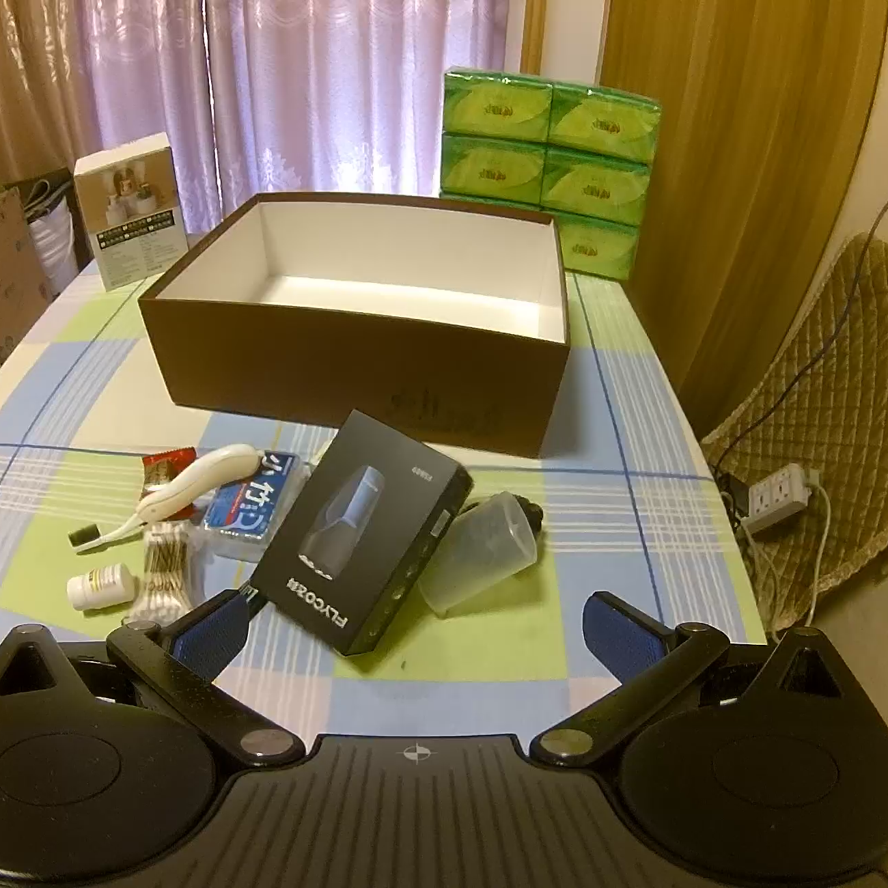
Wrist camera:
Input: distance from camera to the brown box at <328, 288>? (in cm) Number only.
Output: 57.8
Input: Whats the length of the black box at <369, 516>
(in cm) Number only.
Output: 12.5
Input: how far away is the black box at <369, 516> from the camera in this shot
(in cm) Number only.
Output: 28.8
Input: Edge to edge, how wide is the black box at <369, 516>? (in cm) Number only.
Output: 8.7
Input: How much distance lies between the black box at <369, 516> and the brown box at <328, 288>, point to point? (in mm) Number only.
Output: 387
